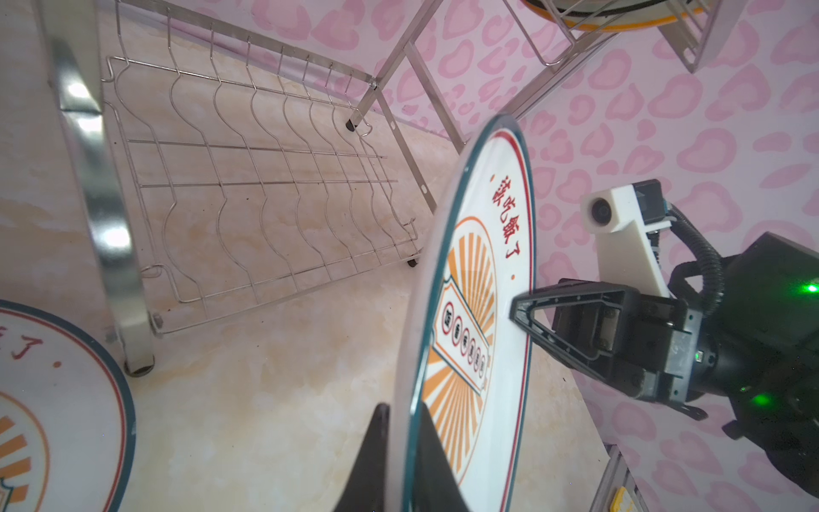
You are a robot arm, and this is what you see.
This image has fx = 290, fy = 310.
Question: Does the dish rack seen at (189, 134) lie left or right of the jaws?
Answer: Left.

Question: How far ahead of your fingertips is the dish rack seen at (189, 134), counting only the way the gripper faces? Measure in inches.
Answer: 10.0 in.

Question: In the tool frame, what's the up-or-down component of the offset to the dish rack seen at (189, 134) from the tool axis? Measure in inches.
Answer: 2.4 in up.

